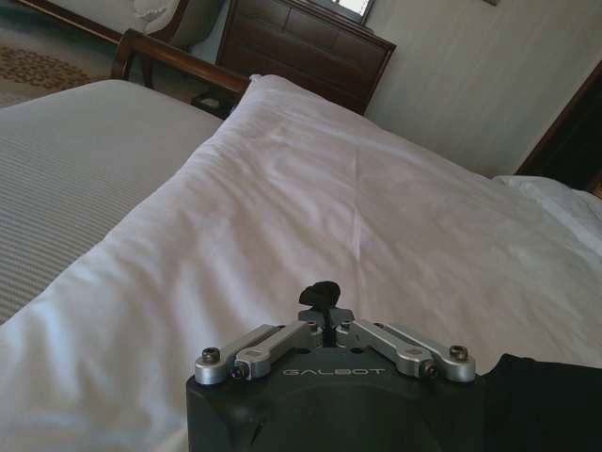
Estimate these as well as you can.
In this picture, how far from the camera is pixel (309, 141)? Round it. Answer in a sentence. I'd estimate 0.87 m.
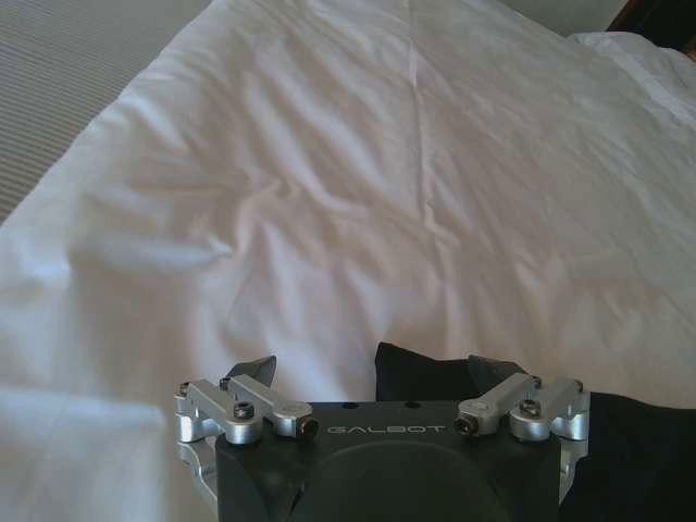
In this picture, how far from the camera is pixel (365, 215)? Round it. Answer in a sentence. I'd estimate 0.36 m.
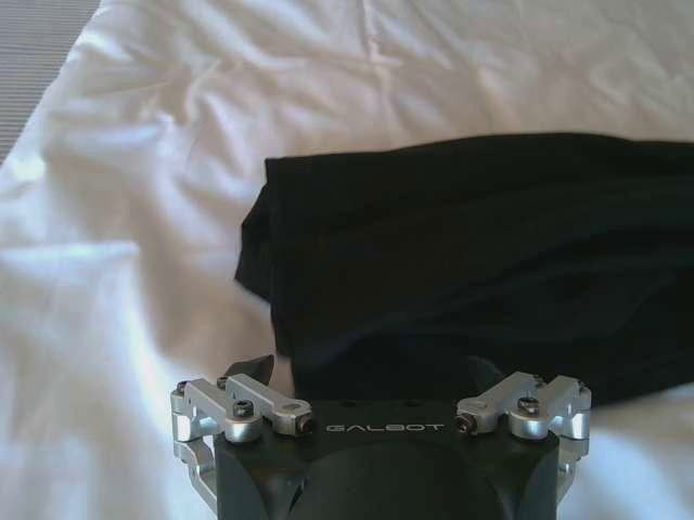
In this picture, how far from the camera is pixel (426, 215)? Round it. Answer in a sentence. I'd estimate 0.26 m.
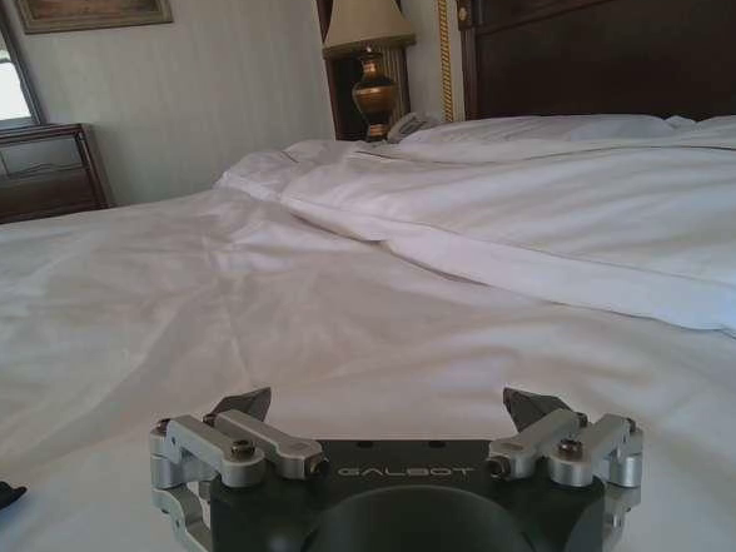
In this picture, how far from the camera is pixel (401, 169)? Round it. Answer in a sentence. I'd estimate 0.73 m.
